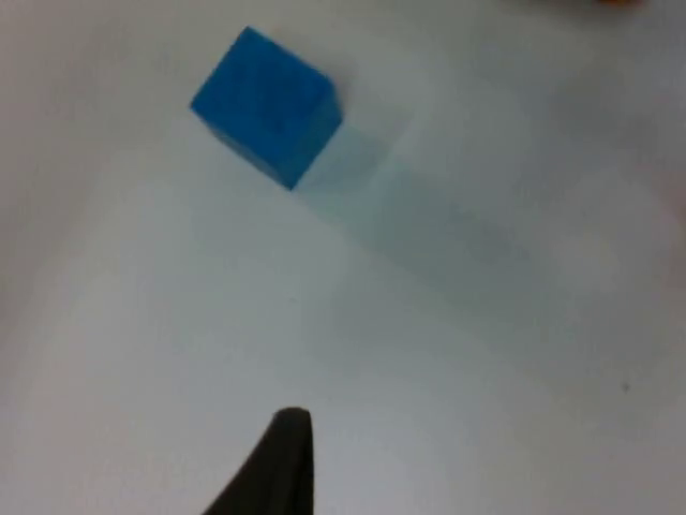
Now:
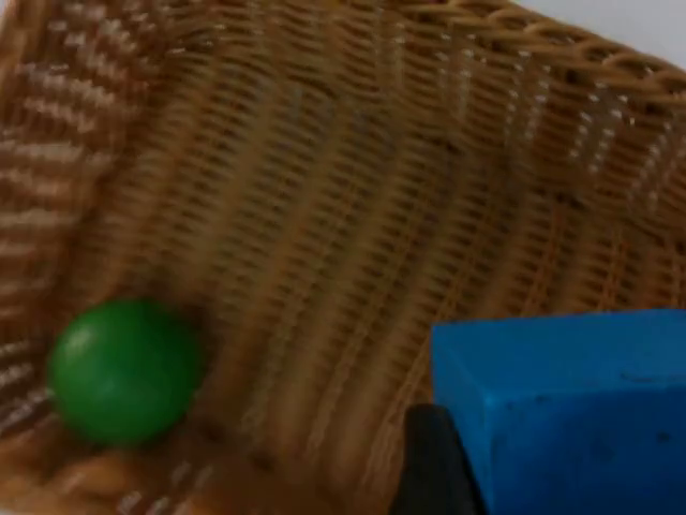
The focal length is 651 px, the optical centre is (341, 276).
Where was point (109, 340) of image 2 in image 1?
out of view
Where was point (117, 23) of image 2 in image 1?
out of view
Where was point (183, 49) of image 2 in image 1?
out of view
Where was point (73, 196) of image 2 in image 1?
out of view
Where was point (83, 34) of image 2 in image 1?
out of view
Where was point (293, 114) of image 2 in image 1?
out of view
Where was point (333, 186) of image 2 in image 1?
out of view
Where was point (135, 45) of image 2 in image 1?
out of view
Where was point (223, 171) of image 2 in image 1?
out of view
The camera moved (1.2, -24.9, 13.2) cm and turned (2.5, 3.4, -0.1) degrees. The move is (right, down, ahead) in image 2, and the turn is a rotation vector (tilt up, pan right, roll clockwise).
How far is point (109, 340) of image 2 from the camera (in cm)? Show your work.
In image 1: out of view, so can't triangulate
Estimated depth ≈ 19.1 cm
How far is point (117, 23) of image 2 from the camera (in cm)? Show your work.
In image 1: out of view, so can't triangulate
Estimated depth ≈ 22.4 cm
